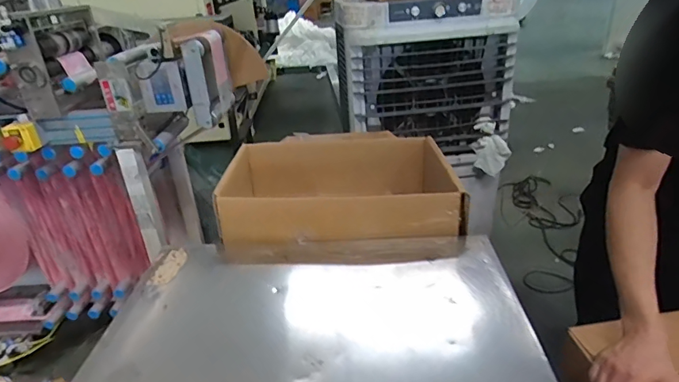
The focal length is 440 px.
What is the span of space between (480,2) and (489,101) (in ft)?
1.297

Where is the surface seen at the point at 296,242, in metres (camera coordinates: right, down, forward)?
(-0.092, 0.110, 0.948)

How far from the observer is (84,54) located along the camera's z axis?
1367 mm

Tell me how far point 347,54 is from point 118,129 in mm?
825

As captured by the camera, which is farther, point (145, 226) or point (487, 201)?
point (487, 201)

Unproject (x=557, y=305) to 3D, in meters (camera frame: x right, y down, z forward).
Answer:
(0.922, 0.482, 1.868)

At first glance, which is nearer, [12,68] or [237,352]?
[237,352]

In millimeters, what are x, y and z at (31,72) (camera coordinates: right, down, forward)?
(-797, -307, 1144)

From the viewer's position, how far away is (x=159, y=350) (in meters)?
0.703

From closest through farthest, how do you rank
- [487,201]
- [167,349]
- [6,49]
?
[167,349] → [6,49] → [487,201]

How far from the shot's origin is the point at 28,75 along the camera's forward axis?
114.7 cm

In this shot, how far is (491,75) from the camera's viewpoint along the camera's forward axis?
1.712 metres

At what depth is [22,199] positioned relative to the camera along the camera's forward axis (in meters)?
1.414

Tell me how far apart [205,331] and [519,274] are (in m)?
1.643

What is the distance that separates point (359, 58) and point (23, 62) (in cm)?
101.1

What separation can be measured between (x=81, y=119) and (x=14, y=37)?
24.5cm

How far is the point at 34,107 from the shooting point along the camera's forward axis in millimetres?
1192

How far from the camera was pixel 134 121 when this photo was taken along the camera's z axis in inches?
48.39

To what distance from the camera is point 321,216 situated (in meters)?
0.990

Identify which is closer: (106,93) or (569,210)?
(106,93)

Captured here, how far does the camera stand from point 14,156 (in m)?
1.314

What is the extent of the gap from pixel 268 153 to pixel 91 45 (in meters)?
0.689

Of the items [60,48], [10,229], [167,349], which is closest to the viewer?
[167,349]
